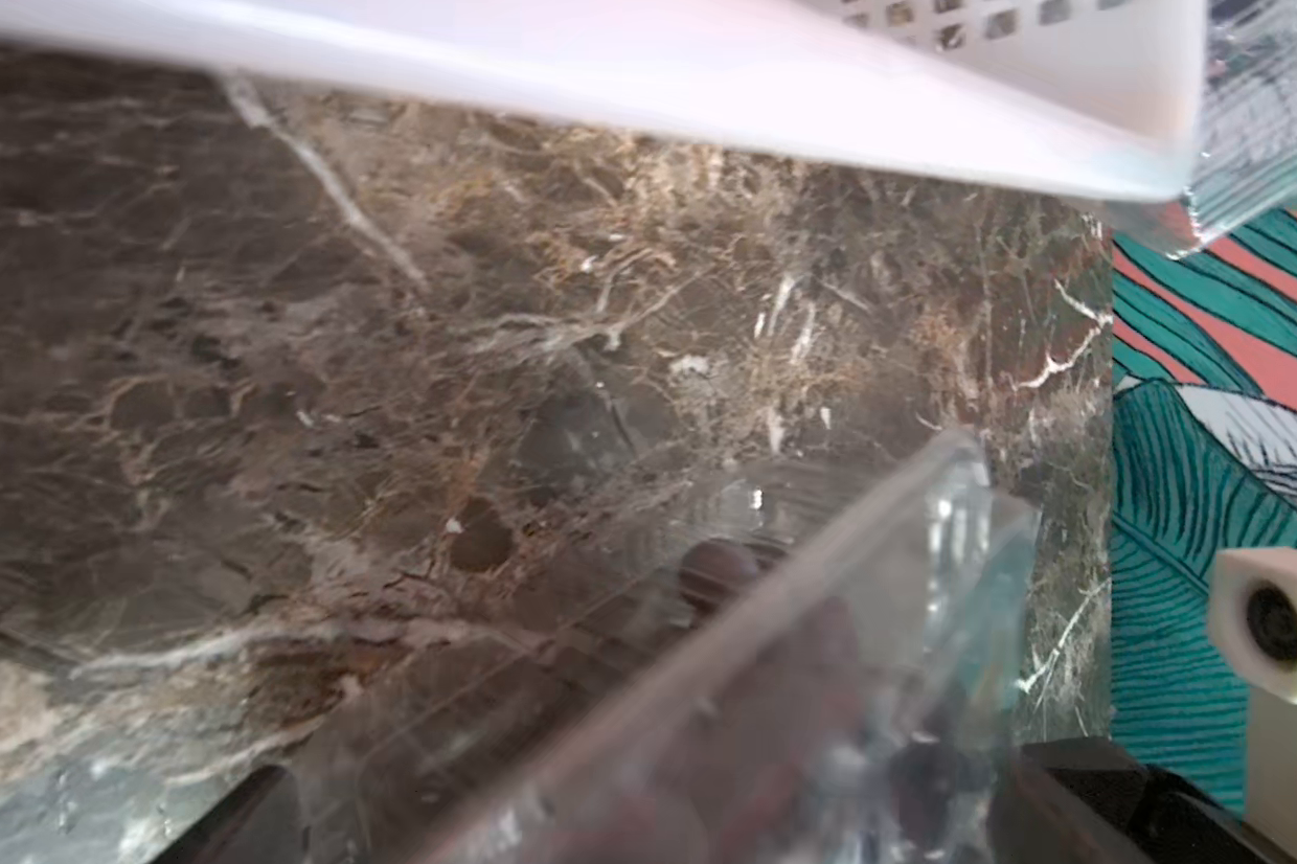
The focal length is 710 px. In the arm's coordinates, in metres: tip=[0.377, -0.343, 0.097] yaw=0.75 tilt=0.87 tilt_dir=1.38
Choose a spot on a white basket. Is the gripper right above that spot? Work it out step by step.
White basket: at (1064, 51)
Where the gripper would land: (388, 653)
Error right in the picture ≈ 0.156 m
Error up in the picture ≈ 0.141 m
Picture right, in the arm's axes = (cos(yaw), sin(yaw)) = (cos(0.75), sin(0.75)) = (0.732, 0.682)
Picture up, in the arm's axes = (-sin(yaw), cos(yaw)) = (-0.682, 0.732)
Move = error right · picture right + error up · picture up = 0.156 · (0.732, 0.682) + 0.141 · (-0.682, 0.732) = (0.018, 0.210) m
New position = tip + move = (0.377, -0.343) + (0.018, 0.210) = (0.395, -0.133) m
Distance to move = √(0.018² + 0.210²) = 0.211 m
Lined up (within 0.02 m)? 0.211 ≥ 0.02, so no
